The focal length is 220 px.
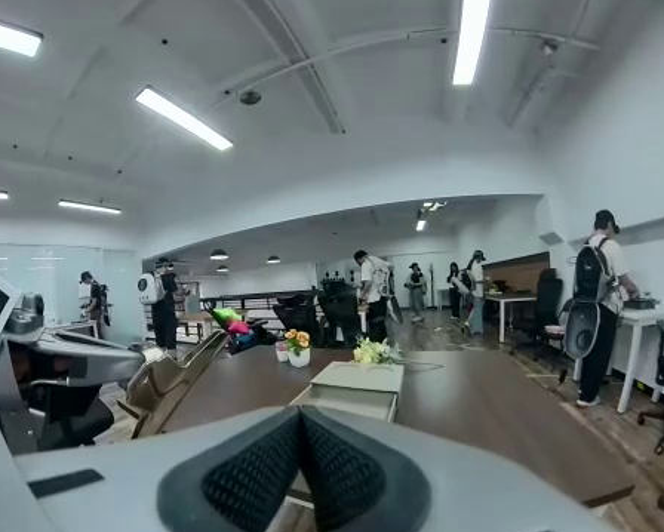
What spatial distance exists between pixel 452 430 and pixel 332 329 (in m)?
2.091

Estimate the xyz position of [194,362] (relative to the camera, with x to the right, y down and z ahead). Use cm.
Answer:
(-14.2, 9.8, 19.1)

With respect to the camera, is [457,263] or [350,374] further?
[457,263]

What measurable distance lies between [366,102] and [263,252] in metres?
3.676

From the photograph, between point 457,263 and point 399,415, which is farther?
point 457,263

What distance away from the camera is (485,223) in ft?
14.216

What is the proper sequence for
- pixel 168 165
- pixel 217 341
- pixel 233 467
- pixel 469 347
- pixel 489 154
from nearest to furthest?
1. pixel 233 467
2. pixel 217 341
3. pixel 489 154
4. pixel 469 347
5. pixel 168 165

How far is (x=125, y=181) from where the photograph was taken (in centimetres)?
346.5

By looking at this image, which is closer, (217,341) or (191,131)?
(217,341)

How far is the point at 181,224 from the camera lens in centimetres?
406.1

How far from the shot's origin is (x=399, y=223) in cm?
539.4

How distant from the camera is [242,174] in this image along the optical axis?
3.646 m

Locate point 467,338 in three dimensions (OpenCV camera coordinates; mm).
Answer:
(2436, 1212, 3567)

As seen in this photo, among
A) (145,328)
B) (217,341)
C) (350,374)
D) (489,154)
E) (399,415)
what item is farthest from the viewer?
(145,328)

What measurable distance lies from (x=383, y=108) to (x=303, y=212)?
1.885 metres

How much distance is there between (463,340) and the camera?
3483 mm

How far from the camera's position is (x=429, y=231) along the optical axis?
5244 millimetres

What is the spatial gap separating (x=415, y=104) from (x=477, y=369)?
3.363 metres

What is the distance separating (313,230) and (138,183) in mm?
4080

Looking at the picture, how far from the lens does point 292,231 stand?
16.657ft

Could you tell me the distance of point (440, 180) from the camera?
280.9cm

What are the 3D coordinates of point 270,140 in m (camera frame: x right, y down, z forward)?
(-0.976, -2.139, 3.484)

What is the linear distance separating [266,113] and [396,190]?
2.114m
